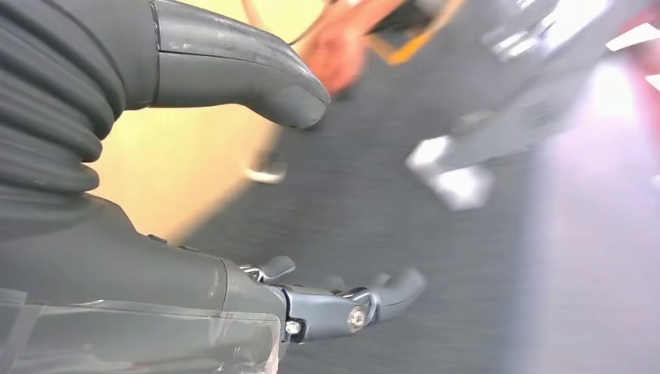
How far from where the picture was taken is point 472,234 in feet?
3.544

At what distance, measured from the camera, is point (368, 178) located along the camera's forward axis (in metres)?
1.156

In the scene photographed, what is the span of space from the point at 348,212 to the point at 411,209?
0.212 meters

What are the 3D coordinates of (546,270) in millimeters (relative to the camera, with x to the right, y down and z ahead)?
(678, 247, 1033)

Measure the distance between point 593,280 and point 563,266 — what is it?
0.299 ft

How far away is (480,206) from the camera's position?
1.126m

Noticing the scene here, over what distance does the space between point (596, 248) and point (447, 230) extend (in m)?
0.478

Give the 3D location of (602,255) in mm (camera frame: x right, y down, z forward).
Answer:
(867, 205, 1051)

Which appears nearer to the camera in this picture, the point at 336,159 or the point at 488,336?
the point at 488,336

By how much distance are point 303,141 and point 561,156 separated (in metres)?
0.927

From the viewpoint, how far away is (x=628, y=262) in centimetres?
104.1

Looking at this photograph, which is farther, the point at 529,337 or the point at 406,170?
the point at 406,170

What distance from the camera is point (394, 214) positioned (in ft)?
3.608

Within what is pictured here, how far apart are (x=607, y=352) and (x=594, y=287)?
0.179m

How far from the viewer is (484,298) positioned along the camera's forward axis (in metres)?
0.991

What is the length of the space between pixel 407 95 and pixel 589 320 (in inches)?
37.52

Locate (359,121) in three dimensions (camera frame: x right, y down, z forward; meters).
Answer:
(0.117, -0.261, 1.262)

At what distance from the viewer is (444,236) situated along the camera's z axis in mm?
1073

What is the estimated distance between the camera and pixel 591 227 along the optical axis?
3.571ft

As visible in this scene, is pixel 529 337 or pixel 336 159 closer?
pixel 529 337

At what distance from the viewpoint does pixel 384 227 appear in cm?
107.7
